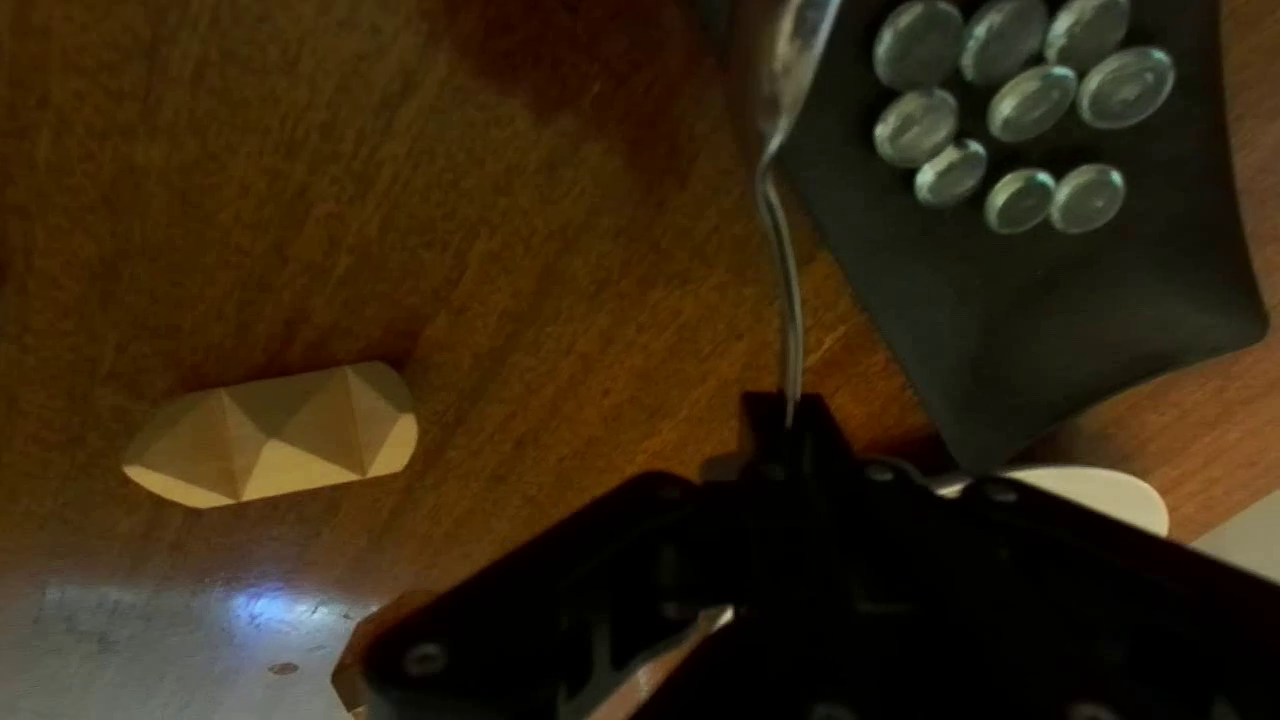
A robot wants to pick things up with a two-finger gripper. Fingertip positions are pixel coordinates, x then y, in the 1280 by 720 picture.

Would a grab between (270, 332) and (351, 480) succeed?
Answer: Yes

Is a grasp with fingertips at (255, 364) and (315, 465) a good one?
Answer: Yes

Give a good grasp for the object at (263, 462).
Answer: [[122, 443], [443, 389]]

